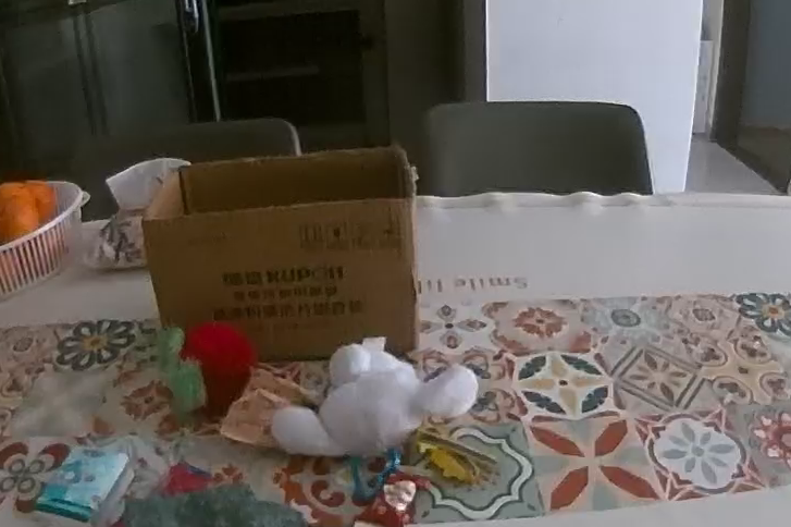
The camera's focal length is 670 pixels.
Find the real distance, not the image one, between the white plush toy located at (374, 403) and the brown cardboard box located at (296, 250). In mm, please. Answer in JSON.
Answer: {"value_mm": 153}
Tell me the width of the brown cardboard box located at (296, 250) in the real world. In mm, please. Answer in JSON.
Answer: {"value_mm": 229}
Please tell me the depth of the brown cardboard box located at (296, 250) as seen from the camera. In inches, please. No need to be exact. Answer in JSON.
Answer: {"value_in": 22}
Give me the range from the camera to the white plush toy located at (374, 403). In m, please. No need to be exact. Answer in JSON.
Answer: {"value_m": 0.48}
